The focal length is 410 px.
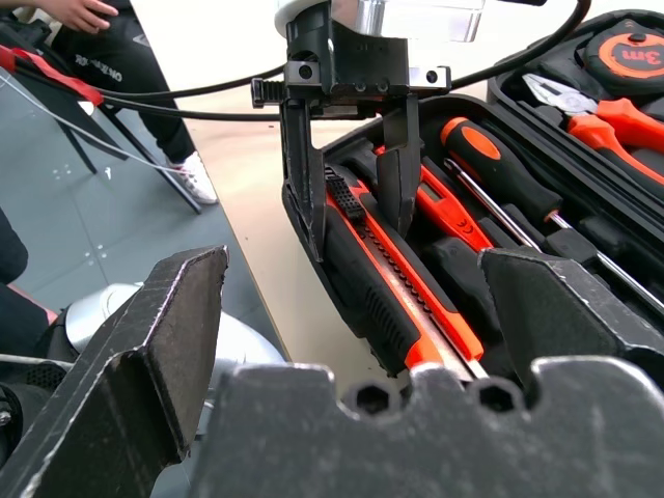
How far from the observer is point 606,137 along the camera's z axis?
22.3 centimetres

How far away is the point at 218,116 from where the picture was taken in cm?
31.7

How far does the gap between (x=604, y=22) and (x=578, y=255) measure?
0.20 metres

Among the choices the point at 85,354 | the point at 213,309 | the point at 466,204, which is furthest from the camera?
the point at 466,204

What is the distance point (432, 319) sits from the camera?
16.4 cm

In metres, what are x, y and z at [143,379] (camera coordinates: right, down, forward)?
(-0.027, 0.020, 0.060)

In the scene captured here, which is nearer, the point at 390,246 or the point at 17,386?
the point at 390,246

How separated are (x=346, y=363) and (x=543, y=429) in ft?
0.53

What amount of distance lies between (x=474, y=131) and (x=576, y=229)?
7.8cm

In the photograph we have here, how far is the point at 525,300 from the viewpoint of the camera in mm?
82

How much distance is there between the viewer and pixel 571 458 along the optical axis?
0.04m

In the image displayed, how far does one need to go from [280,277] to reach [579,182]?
0.547 feet

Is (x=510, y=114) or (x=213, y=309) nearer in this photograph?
(x=213, y=309)

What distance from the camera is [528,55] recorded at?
27.0 cm

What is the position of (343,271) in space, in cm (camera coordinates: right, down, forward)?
(0.8, 1.2, 18.8)

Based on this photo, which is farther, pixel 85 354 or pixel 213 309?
pixel 213 309

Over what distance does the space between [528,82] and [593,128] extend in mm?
57

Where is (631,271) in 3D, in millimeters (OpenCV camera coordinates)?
(145, 12, 193)

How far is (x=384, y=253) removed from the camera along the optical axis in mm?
190

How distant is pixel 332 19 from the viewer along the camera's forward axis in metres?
0.17

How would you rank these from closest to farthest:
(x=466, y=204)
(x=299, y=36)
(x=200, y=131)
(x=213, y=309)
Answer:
(x=213, y=309) → (x=299, y=36) → (x=466, y=204) → (x=200, y=131)

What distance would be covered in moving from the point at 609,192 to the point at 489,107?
0.08m

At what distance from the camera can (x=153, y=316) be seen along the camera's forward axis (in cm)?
6.3
